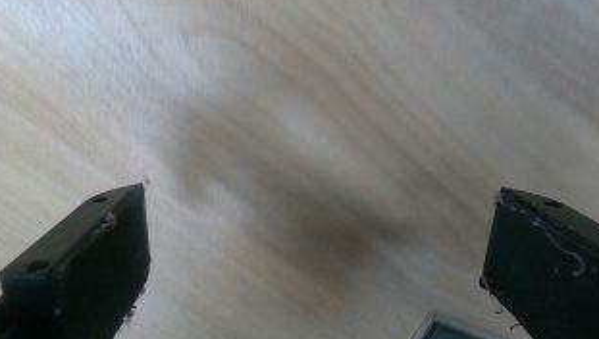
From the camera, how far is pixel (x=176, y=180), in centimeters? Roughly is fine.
12
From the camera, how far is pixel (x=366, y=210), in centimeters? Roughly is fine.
12
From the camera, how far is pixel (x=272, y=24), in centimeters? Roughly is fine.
11
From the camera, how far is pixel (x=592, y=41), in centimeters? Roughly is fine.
11
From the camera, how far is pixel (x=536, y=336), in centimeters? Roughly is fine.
8
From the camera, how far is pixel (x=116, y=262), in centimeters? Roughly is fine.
8
